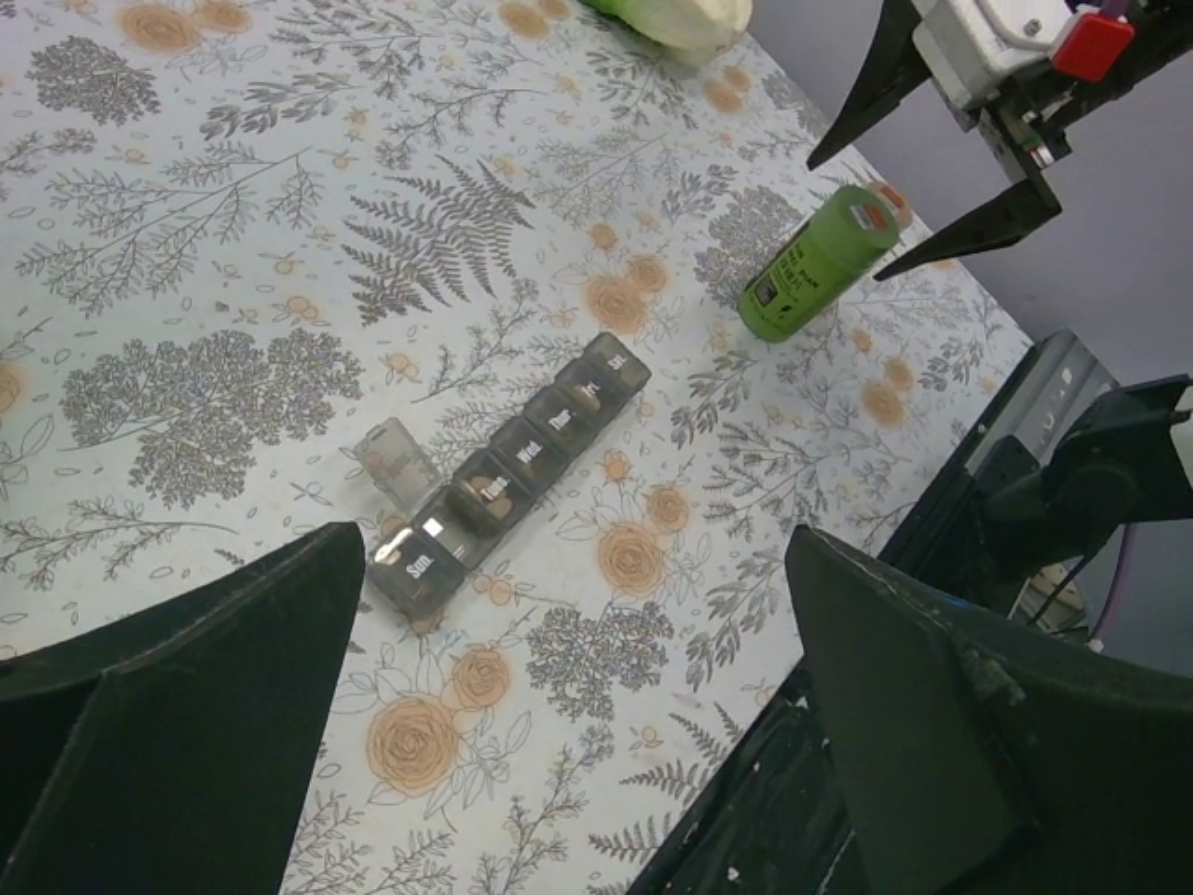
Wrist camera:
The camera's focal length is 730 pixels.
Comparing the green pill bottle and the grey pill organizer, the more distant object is the green pill bottle.
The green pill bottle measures 0.049 m across.
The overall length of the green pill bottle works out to 0.115 m.
